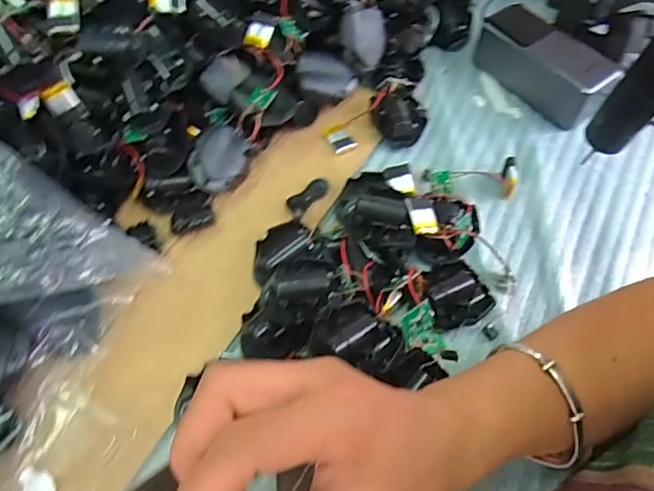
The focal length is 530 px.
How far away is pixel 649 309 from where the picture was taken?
12.05 inches

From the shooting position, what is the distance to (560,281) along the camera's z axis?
413 millimetres

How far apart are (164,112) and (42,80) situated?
0.305ft

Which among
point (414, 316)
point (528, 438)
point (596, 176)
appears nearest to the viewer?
point (528, 438)

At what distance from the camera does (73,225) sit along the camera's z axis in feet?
1.155

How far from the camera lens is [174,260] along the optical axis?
1.409ft

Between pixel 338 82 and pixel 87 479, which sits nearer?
pixel 87 479

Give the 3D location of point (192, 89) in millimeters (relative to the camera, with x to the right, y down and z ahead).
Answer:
(-126, -145, 494)

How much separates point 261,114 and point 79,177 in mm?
159

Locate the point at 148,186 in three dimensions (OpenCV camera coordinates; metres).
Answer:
(-0.154, -0.051, 0.458)

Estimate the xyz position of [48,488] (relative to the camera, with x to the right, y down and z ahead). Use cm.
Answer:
(-18.0, 15.7, 34.2)

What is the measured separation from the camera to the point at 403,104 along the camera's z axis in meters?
0.499

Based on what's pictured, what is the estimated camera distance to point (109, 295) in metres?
0.401

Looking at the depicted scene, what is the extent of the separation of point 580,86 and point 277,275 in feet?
1.044

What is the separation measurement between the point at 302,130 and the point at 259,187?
0.257 feet

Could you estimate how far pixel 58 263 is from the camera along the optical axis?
337mm

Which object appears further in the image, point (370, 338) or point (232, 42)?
point (232, 42)

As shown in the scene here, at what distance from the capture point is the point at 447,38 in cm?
55.2

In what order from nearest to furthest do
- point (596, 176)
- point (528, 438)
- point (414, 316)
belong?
1. point (528, 438)
2. point (414, 316)
3. point (596, 176)

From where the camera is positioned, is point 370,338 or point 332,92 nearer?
point 370,338

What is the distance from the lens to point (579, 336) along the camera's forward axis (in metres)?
0.303

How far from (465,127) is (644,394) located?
11.59 inches

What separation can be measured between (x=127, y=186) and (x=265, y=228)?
13.1 centimetres
